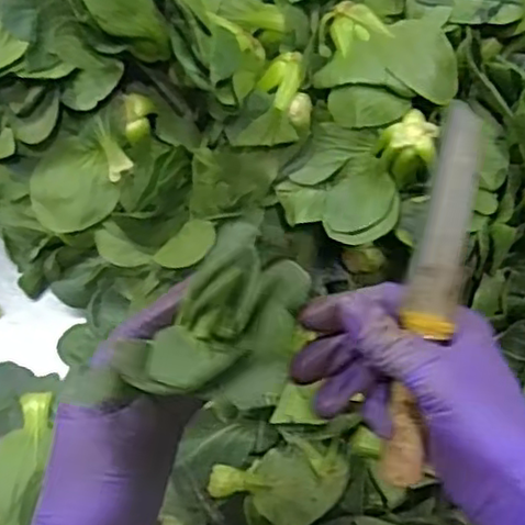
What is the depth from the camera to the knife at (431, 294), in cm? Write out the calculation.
Edges: (468, 104), (394, 486)
True size across the line of sight: about 19.2 cm
Size in pixels = sqrt((468 - 394)^2 + (486 - 104)^2) = 389 px
Focal length: about 720 px
Distance from the camera = focal length * true size / size in pixels = 720 * 19.2 / 389 = 35.5 cm
